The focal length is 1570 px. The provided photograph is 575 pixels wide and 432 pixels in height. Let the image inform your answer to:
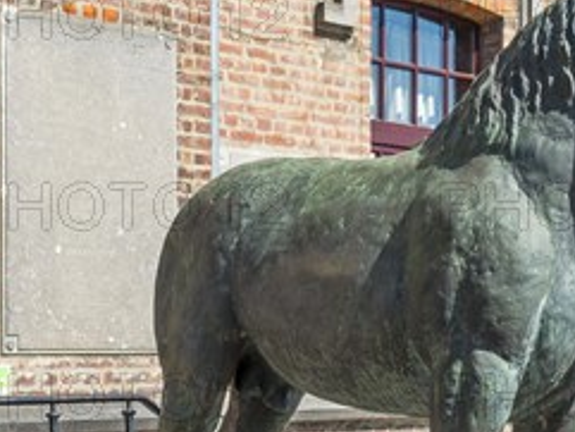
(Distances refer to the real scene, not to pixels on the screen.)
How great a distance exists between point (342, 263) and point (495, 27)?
6.48 m

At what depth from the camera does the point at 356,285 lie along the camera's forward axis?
447 centimetres

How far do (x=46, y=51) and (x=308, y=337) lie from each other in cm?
376

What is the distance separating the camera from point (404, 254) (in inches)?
172

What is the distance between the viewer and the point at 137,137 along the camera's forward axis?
8.28 metres

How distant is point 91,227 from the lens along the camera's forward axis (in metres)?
8.01

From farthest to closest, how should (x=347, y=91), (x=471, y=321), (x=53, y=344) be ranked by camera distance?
(x=347, y=91) > (x=53, y=344) > (x=471, y=321)

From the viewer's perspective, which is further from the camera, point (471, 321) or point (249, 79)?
point (249, 79)

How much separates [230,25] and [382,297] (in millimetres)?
4708

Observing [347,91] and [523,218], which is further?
[347,91]

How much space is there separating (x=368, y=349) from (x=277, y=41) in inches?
193

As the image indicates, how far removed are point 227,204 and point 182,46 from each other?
149 inches

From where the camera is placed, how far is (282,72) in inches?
360

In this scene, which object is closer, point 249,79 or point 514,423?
point 514,423

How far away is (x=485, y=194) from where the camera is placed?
4.22 metres

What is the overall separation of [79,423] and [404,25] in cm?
387

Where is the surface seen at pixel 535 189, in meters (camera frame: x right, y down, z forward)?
(0.66, -0.07, 4.25)

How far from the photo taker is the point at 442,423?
4.21m

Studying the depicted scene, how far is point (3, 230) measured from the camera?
25.2ft

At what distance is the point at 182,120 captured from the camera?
8560mm

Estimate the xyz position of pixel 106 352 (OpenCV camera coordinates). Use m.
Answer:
(-0.93, 0.70, 8.03)

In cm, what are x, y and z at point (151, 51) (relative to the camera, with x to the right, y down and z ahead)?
(-73, -88, 843)

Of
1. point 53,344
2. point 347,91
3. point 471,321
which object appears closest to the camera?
point 471,321
